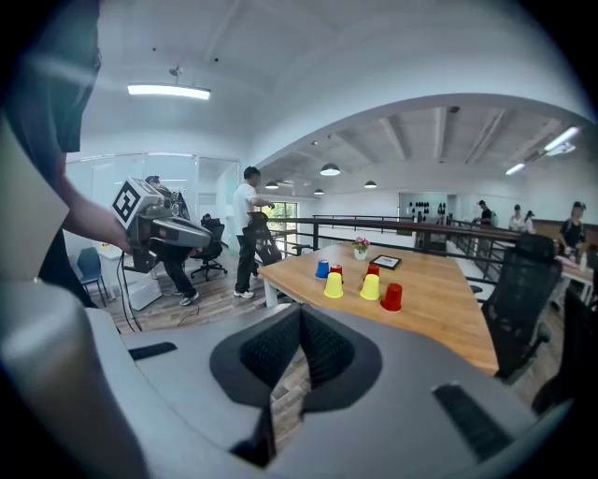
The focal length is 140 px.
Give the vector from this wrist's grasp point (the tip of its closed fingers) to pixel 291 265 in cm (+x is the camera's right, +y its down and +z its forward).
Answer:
(-5.3, 11.6, 70.9)

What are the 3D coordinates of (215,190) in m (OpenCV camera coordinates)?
(-2.100, -1.125, 3.059)

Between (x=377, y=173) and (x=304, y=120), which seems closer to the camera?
(x=304, y=120)

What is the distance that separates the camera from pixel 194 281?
2.042 metres

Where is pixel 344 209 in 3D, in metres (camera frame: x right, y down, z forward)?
(2.043, -1.297, 6.490)

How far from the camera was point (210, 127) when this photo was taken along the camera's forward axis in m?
2.270

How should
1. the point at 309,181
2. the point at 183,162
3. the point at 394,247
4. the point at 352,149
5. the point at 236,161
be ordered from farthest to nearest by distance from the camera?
the point at 309,181, the point at 352,149, the point at 236,161, the point at 183,162, the point at 394,247

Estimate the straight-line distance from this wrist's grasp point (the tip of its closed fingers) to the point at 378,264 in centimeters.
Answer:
81.0

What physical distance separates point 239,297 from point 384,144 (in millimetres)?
5620

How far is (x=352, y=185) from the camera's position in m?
5.880

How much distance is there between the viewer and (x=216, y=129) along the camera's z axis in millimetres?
2355

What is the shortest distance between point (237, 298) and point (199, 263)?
5.064 feet

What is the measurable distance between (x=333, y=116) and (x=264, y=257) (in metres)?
1.819

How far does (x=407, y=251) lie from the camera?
1.017 m

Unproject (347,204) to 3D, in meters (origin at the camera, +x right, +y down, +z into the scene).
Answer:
(2.139, -1.494, 6.341)

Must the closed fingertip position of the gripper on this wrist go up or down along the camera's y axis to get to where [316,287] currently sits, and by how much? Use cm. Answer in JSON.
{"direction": "down", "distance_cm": 15.9}

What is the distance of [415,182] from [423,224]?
5.149 m

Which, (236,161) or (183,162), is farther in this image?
(236,161)

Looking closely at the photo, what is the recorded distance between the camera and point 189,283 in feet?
5.206

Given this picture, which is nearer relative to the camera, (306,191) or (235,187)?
(235,187)

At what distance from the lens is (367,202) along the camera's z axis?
576.5 centimetres

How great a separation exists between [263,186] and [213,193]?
9.135 ft

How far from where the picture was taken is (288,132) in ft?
6.418

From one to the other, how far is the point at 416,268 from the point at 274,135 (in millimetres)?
2778

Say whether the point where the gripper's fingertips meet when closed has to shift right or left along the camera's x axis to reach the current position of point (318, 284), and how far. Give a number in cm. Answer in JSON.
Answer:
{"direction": "right", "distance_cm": 7.9}

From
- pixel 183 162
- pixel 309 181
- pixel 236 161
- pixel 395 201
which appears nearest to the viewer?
pixel 183 162

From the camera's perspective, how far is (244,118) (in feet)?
8.826
